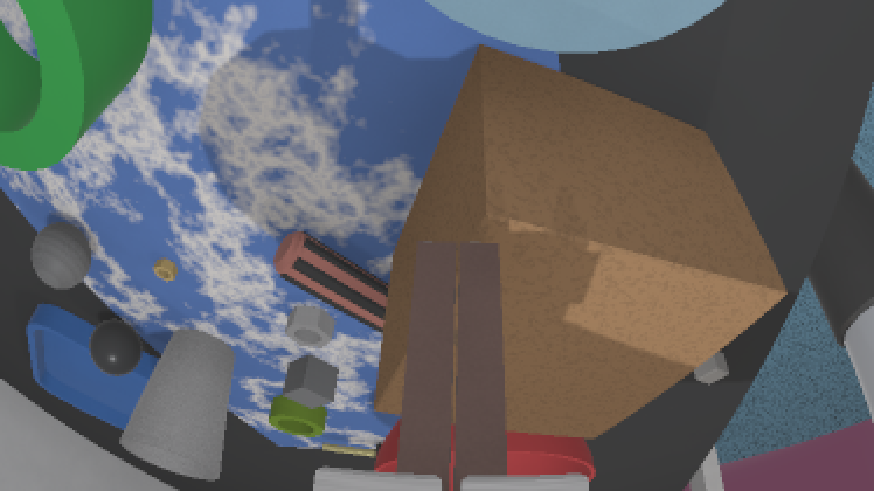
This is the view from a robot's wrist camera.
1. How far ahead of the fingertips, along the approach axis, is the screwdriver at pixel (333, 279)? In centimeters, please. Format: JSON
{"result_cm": 7.3}
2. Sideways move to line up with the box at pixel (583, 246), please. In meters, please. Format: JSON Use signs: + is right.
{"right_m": 0.029}
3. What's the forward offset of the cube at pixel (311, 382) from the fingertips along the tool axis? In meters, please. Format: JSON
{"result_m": 0.075}
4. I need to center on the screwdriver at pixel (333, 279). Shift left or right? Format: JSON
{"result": "left"}
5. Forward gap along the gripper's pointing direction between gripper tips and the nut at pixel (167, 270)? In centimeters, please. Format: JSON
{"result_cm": 8.6}
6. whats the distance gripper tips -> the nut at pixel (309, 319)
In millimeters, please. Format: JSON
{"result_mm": 193}
